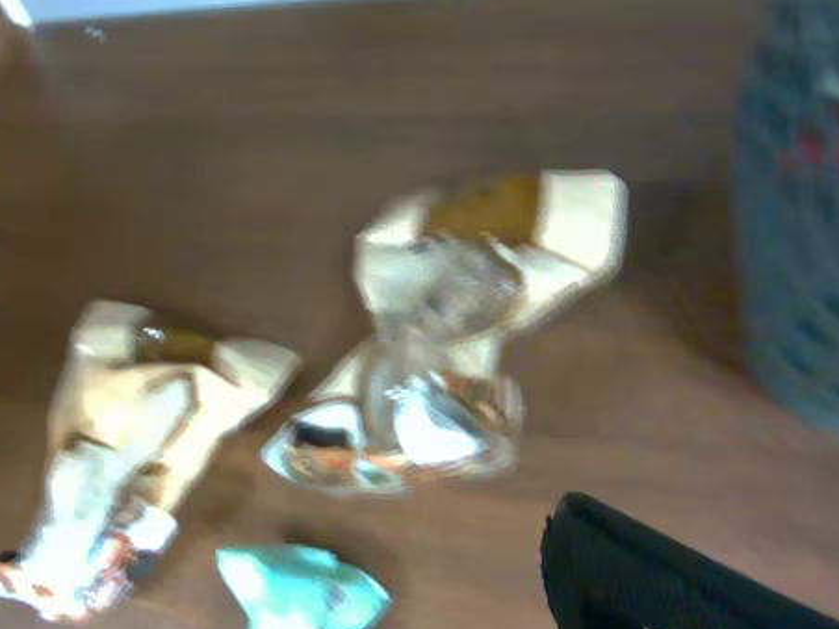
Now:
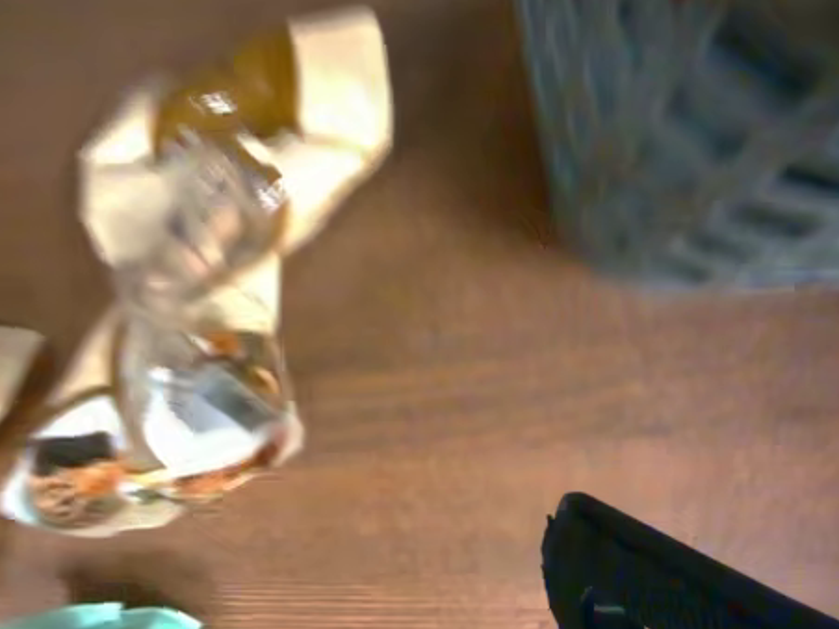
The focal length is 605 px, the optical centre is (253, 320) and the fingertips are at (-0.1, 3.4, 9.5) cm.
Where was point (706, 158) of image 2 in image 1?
out of view
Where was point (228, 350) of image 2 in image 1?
[457, 388]
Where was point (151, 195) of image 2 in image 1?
[413, 271]
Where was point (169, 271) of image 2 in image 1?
[420, 325]
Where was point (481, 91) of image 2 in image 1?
[695, 248]
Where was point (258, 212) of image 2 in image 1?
[493, 297]
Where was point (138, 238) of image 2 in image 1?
[399, 298]
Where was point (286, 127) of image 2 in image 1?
[526, 243]
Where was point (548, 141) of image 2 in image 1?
[748, 296]
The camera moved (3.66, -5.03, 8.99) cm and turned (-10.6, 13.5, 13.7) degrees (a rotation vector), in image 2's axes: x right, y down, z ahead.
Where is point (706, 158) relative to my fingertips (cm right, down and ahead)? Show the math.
Same point in image 1: out of view, so can't triangulate
Depth ≈ 14.0 cm
Right of the camera = (x - centre x) × depth / focal length = (706 - 253) × 14.0 / 605 = 10.5 cm
Down from the camera = (y - centre y) × depth / focal length = (158 - 320) × 14.0 / 605 = -3.7 cm
Offset = (right, down, depth) - fingertips = (10.5, -3.7, 14.0) - (-0.1, 3.4, 9.5) = (10.6, -7.1, 4.5) cm
Would the fingertips close on that exact spot? no
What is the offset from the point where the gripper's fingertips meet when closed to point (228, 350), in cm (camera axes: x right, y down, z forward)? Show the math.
Same point in image 1: (457, 388)
Lens distortion: small
Corrected for the turn = (457, 388) rotated by (10.6, -13.5, -13.7) degrees = (305, 244)
Disparity in y = 244 - 350 = -106 px
Pixels from centre = 244 - 320 = -76 px
Depth = (focal length × move down - pixels from centre × move ahead) / disparity = (605 × (-5.03) - (-76) × 8.99) / (-106) = (-3043.15 - (-683.24)) / (-106) = -2359.91 / (-106) = 22.3 cm
Right of the camera = (x - centre x) × depth / focal length = (228 - 253) × 22.3 / 605 = -0.9 cm
Down from the camera = (y - centre y) × depth / focal length = (350 - 320) × 22.3 / 605 = 1.1 cm
Offset = (right, down, depth) - fingertips = (-0.9, 1.1, 22.3) - (-0.1, 3.4, 9.5) = (-0.8, -2.3, 12.8) cm
Would the fingertips close on that exact spot? no
